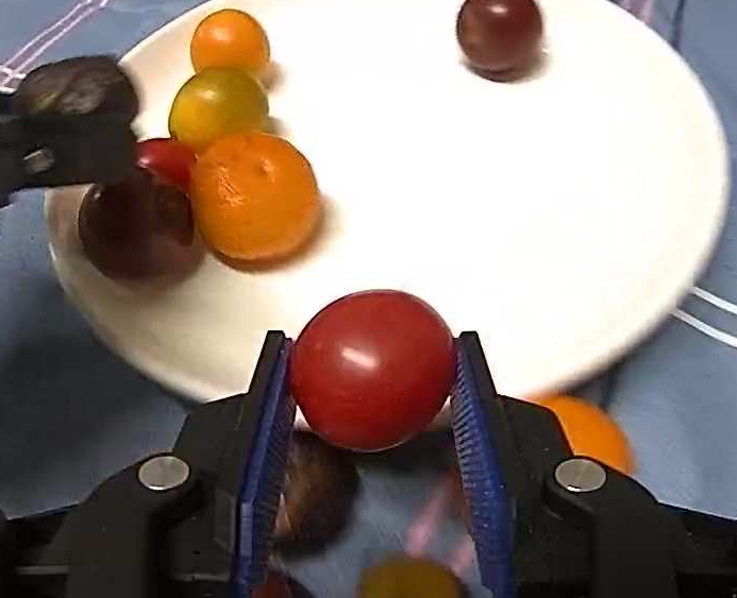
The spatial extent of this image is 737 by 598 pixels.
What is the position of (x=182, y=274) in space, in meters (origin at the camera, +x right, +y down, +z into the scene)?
(-0.066, -0.007, 0.227)

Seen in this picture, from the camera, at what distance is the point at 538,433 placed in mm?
90

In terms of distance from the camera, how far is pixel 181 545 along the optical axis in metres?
0.072

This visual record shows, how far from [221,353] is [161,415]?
29 millimetres

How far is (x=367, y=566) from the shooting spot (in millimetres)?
171

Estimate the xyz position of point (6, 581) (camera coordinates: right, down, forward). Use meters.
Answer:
(-0.041, 0.035, 0.063)

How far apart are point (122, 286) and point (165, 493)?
14.9cm

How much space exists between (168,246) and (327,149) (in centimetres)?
8.8

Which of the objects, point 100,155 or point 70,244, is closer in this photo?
point 100,155

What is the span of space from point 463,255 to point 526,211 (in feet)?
0.103

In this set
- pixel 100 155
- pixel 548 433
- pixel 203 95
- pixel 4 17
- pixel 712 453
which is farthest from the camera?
pixel 4 17

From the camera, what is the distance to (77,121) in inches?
5.81

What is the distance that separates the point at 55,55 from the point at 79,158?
24.0 cm

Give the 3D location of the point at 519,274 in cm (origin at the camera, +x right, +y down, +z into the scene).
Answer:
(5.1, -0.7, 21.7)

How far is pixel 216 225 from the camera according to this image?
0.692 feet

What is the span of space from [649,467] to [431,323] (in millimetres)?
107

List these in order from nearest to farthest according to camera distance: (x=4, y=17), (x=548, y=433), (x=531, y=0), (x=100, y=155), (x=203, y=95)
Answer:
1. (x=548, y=433)
2. (x=100, y=155)
3. (x=203, y=95)
4. (x=531, y=0)
5. (x=4, y=17)

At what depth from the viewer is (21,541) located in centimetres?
7.1

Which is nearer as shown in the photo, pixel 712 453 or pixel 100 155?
pixel 100 155

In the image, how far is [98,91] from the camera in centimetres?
16.1

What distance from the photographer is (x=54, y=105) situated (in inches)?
6.27

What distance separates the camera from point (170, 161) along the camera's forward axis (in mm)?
225
